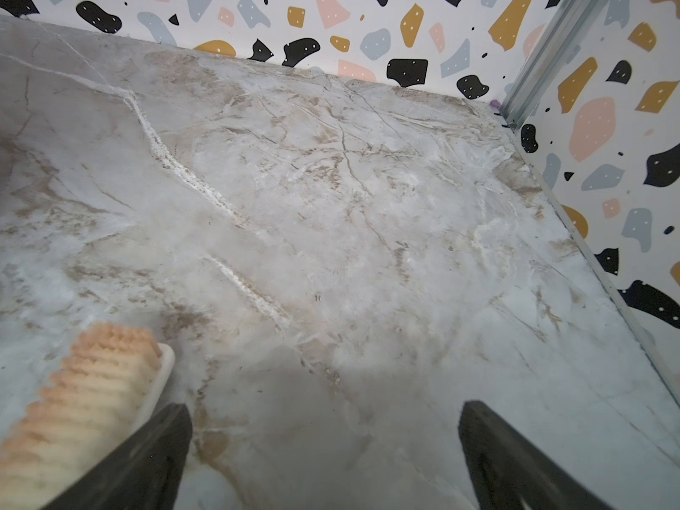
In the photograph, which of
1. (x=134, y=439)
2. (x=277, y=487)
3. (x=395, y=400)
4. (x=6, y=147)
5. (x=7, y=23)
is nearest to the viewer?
(x=134, y=439)

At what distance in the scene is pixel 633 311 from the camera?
0.934ft

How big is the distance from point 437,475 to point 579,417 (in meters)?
0.095

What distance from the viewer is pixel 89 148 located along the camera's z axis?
8.21 inches

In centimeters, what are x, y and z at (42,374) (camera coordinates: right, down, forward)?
(-13.8, 5.2, 12.5)

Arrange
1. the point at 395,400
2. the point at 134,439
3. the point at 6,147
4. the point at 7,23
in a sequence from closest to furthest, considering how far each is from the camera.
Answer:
the point at 134,439 → the point at 395,400 → the point at 6,147 → the point at 7,23

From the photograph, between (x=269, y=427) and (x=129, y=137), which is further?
(x=129, y=137)

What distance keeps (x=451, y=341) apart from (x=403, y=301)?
3.6 centimetres

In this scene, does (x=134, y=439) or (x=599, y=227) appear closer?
(x=134, y=439)

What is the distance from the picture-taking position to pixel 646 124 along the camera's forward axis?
290 millimetres

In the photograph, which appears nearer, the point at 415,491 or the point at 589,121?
the point at 415,491

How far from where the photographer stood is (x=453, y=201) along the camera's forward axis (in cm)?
25.9

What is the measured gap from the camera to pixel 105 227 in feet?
0.572

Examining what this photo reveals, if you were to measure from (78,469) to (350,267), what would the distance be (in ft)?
0.496

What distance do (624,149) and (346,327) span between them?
346 millimetres

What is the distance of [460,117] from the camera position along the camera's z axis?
14.07 inches

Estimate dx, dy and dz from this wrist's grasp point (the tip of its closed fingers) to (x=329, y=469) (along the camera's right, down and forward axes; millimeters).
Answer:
(-1, 40, 34)

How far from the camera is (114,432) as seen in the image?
0.101 meters

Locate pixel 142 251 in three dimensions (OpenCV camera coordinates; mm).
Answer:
(-122, -2, 170)

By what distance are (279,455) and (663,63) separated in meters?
0.440

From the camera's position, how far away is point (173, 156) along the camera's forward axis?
0.222 metres

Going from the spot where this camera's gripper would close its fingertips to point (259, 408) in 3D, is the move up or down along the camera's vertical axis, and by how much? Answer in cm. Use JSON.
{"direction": "down", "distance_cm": 1.9}

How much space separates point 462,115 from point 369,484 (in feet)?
1.228

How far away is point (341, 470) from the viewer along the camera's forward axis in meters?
0.130

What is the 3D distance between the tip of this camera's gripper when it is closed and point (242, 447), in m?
0.059

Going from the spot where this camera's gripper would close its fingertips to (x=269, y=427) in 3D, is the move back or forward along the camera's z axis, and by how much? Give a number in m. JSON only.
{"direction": "forward", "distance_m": 0.038}

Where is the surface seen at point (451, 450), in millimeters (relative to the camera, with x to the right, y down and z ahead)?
(54, 90, 144)
